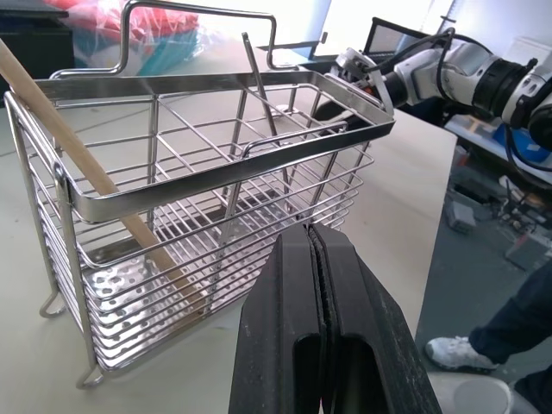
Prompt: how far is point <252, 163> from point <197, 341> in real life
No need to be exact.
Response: 6 inches.

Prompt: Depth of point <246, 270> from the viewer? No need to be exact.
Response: 10 inches.

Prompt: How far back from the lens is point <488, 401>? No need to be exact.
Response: 15 inches.

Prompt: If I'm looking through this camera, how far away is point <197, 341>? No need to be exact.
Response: 9 inches.

